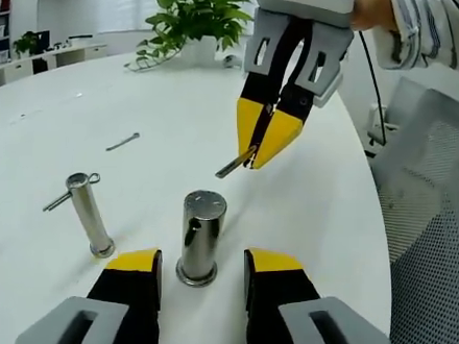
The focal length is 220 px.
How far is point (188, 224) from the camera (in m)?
0.095
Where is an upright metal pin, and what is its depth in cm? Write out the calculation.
Position in the image: (201, 237)
Opposite edges: (183, 235), (217, 240)
Size in the image = √((217 − 183)² + (240 − 235)²) = 34 px
Physical size ≈ 1.6 cm
Distance from the camera = focal length × physical size ÷ size in the image = 220 × 1.6 ÷ 34 = 10.4 cm
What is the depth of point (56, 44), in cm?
272.3
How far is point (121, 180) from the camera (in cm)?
20.4
